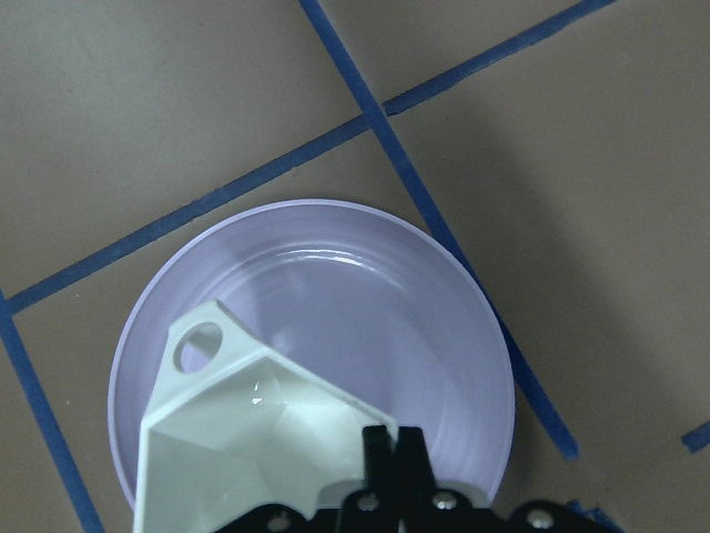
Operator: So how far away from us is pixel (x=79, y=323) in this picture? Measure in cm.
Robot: 28.3 cm
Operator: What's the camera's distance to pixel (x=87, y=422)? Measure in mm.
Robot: 276 mm
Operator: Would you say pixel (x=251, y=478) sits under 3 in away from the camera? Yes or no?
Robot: no
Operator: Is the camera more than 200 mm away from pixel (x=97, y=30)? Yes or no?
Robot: yes
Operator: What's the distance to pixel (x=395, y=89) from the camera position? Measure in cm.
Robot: 29.6 cm
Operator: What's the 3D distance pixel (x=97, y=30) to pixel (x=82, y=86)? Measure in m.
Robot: 0.035 m
